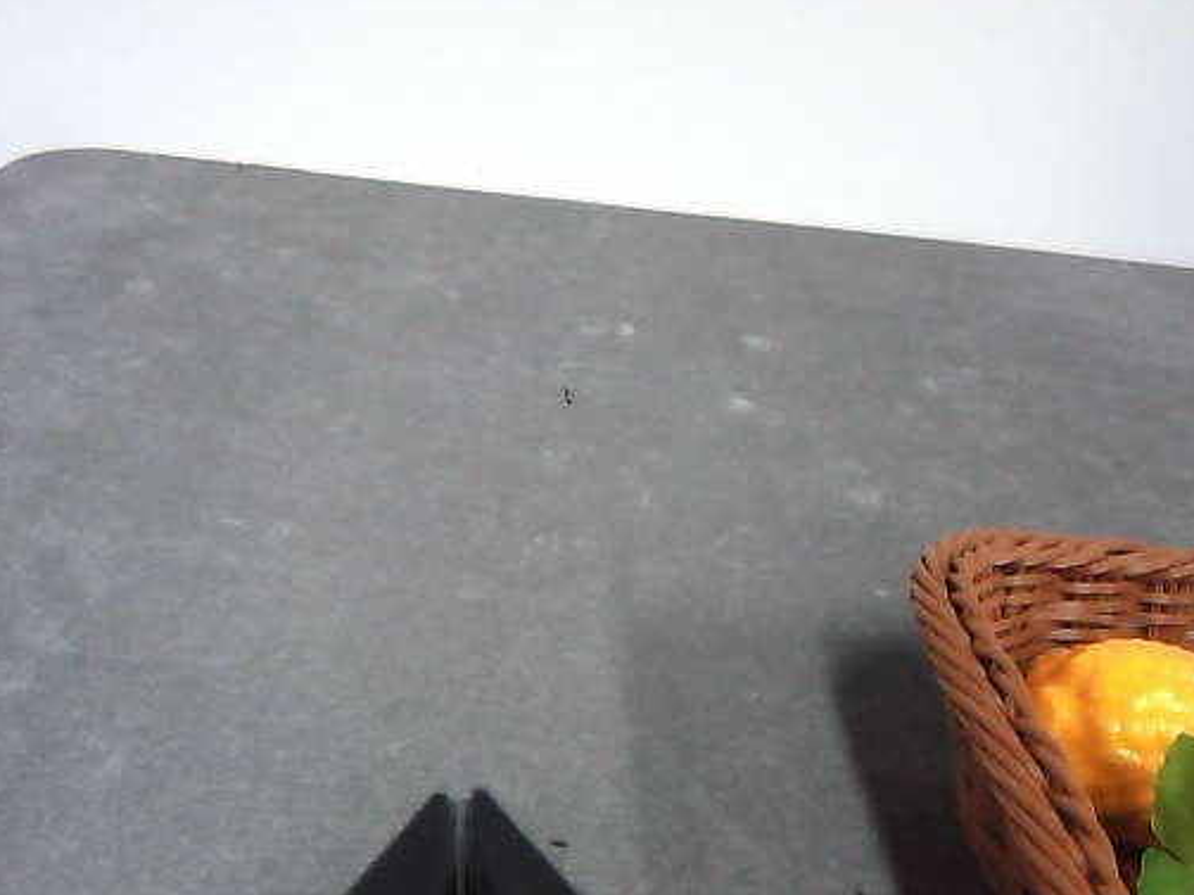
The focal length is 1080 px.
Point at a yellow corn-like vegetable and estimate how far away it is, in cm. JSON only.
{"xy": [1116, 701], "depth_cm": 24.5}
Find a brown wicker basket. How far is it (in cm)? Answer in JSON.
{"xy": [1052, 886], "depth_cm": 19.5}
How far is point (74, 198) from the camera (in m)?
0.64
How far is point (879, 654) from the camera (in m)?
0.35
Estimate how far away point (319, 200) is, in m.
0.68
